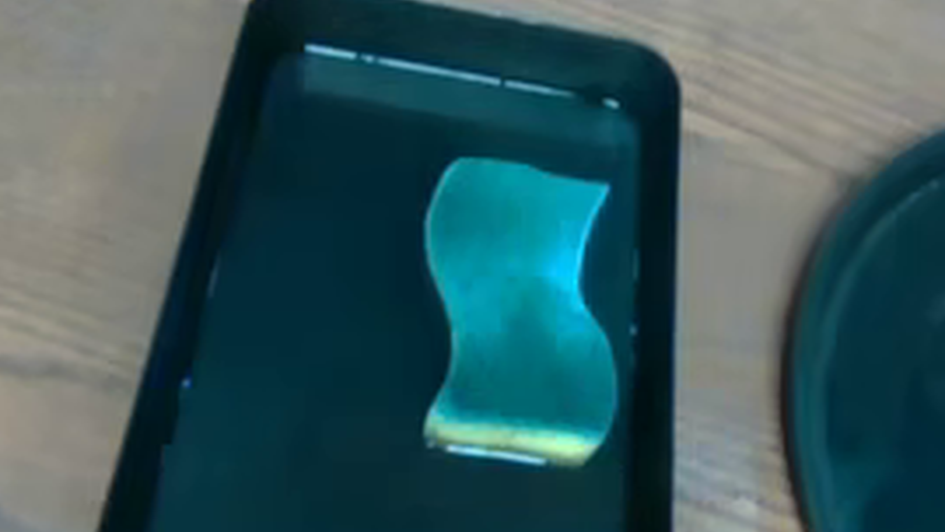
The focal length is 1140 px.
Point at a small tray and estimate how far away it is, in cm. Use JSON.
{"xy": [302, 530], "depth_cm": 40.6}
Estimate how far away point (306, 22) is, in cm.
49.1
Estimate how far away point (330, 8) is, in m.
0.487
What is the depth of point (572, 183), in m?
0.469
